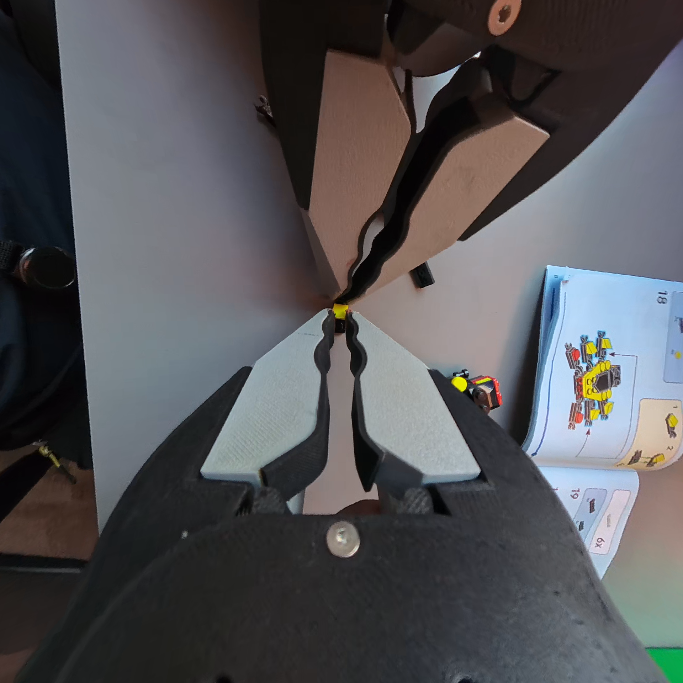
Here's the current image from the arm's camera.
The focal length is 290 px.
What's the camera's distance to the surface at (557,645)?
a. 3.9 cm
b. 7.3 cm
a
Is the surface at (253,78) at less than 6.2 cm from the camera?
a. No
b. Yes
a
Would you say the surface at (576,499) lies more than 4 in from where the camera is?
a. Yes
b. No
a
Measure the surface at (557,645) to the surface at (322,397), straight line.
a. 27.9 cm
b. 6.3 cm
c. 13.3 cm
b
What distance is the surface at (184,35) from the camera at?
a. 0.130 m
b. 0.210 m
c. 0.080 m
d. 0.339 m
a
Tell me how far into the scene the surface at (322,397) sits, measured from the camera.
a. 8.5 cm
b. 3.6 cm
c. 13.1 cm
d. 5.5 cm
a
